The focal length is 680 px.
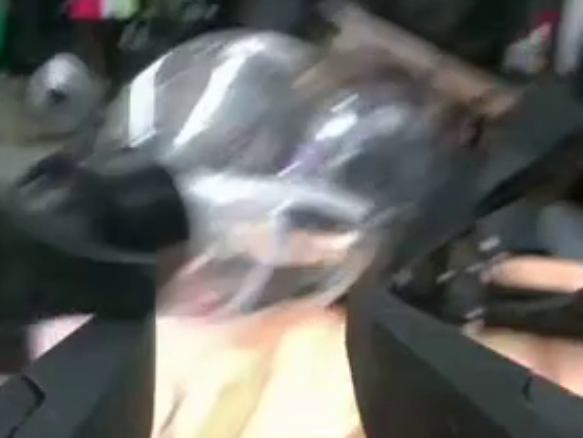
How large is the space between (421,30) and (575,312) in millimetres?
510

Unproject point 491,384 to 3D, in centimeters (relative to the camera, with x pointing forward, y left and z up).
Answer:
(7.6, -2.1, -1.7)

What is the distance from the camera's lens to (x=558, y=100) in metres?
0.235

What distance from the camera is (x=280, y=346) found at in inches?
26.09

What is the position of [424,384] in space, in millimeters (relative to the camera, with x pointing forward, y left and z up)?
(81, -15, -19)

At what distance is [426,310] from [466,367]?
2.082ft

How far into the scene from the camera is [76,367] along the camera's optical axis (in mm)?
74

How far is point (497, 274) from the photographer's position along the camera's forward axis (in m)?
0.771

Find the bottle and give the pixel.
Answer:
[251, 165]

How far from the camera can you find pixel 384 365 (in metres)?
0.093

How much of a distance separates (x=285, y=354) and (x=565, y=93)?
1.496ft

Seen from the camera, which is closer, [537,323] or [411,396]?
[411,396]

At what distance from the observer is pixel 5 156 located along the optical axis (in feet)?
12.905

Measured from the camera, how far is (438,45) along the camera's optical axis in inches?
9.65

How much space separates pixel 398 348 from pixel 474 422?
0.018m

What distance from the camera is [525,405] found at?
0.234ft
